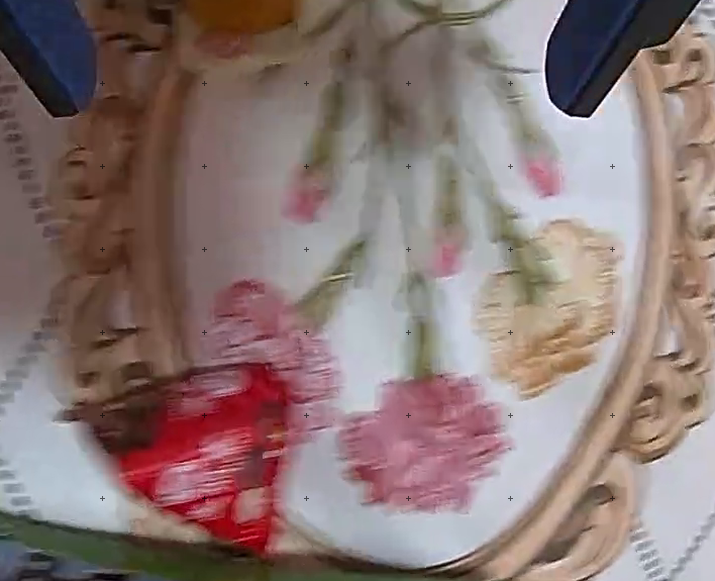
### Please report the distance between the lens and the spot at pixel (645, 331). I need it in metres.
Somewhere near 0.185 m.

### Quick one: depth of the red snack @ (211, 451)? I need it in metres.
0.167 m from the camera.

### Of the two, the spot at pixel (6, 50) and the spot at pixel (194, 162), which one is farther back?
The spot at pixel (194, 162) sits farther back.

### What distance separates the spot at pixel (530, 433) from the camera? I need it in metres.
0.184 m or so.

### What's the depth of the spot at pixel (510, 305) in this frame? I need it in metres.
The spot at pixel (510, 305) sits about 0.178 m away.

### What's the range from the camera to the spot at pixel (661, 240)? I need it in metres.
Its depth is about 0.182 m.

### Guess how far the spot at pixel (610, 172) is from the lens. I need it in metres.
Roughly 0.177 m from the viewpoint.

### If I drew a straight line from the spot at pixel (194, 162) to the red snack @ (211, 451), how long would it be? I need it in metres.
Approximately 0.080 m.

